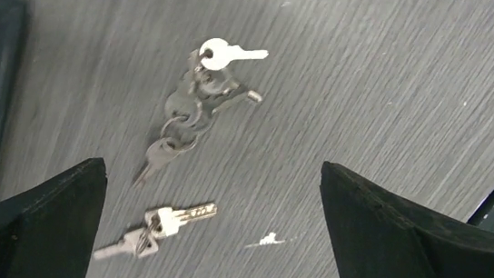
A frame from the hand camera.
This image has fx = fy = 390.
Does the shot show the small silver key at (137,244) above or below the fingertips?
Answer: Below.
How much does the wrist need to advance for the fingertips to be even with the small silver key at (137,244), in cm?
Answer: 1.0 centimeters.
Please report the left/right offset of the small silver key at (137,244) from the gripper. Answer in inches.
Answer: 1.8 inches to the left.
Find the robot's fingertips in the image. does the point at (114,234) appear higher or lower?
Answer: Lower.
